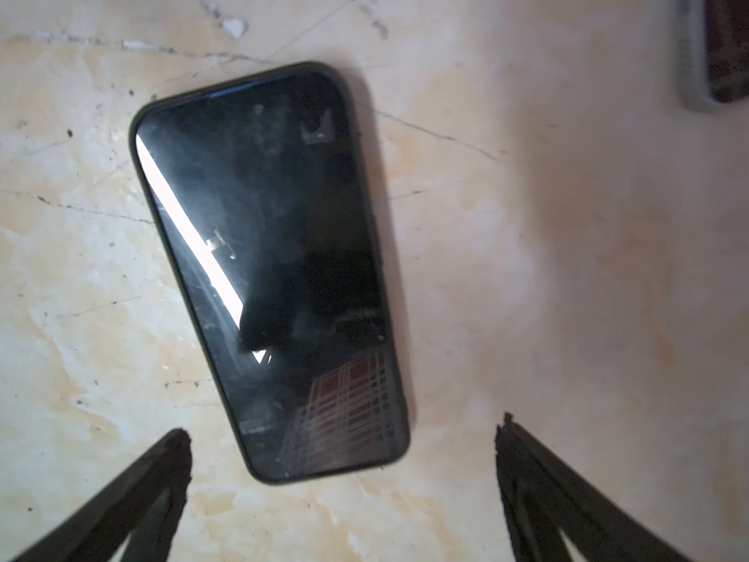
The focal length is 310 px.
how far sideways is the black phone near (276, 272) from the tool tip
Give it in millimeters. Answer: Measured sideways from the fingers, the position of the black phone near (276, 272) is 23 millimetres to the left.
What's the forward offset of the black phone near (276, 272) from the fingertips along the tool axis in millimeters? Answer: Along the tool axis, the black phone near (276, 272) sits beyond the tool tip by 44 millimetres.
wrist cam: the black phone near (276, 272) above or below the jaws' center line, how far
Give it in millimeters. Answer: In the tool frame, the up-or-down offset from the tool line to the black phone near (276, 272) is 35 millimetres up.
